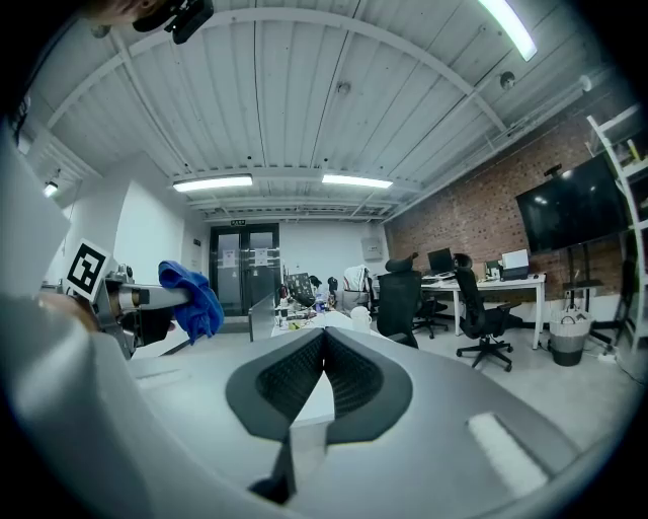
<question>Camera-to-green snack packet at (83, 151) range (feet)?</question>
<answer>I don't see a green snack packet.</answer>
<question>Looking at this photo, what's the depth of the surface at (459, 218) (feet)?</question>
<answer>approx. 7.2 feet</answer>
